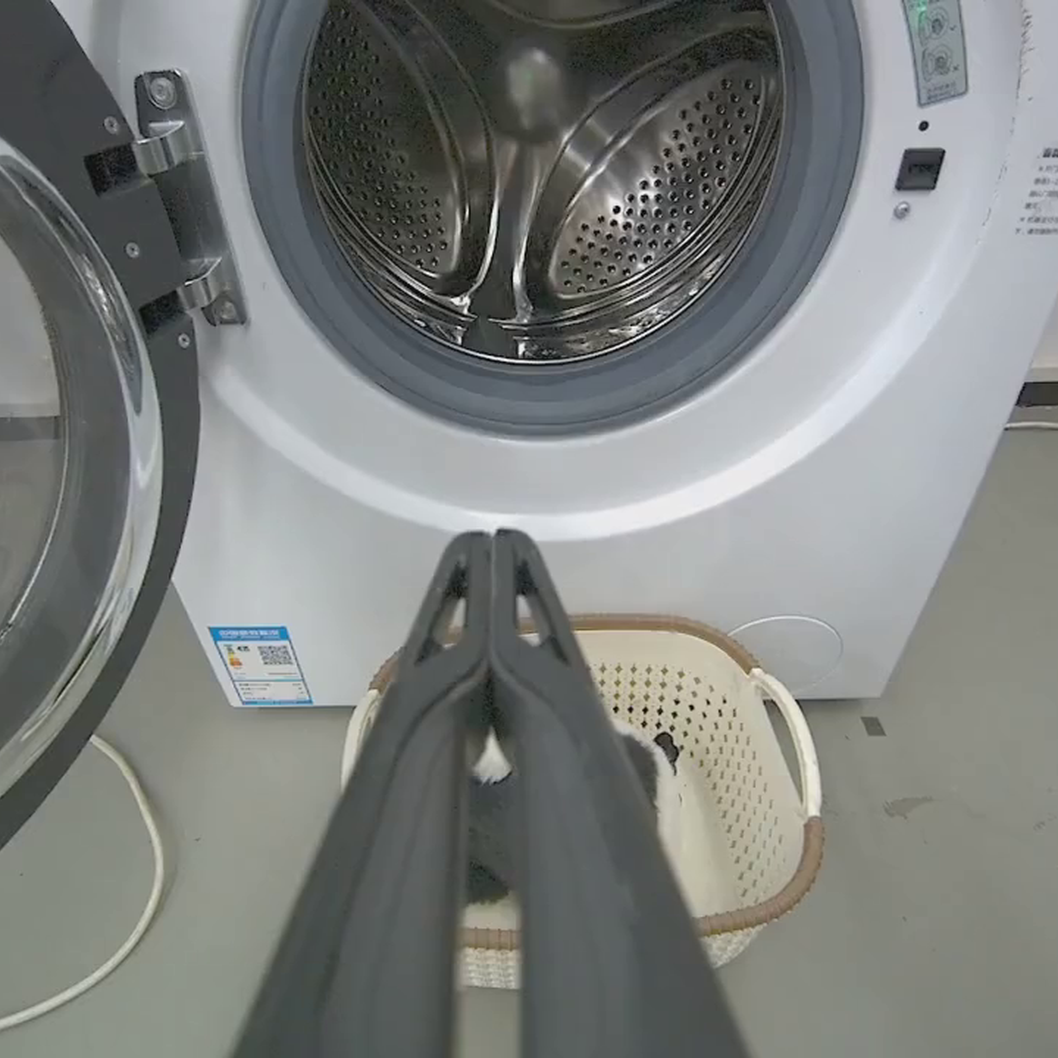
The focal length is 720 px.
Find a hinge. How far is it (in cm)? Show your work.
Position in the image: (172, 159)
Endpoints: (150, 73), (213, 323)
Size in pixels = √((213 - 150)² + (323 - 73)²) = 258 px
Real size ≈ 13.7 cm
Depth = focal length · real size / size in pixels = 720 · 13.7 / 258 = 38.2 cm
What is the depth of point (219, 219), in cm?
40.8
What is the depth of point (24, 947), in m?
0.542
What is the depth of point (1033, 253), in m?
0.390
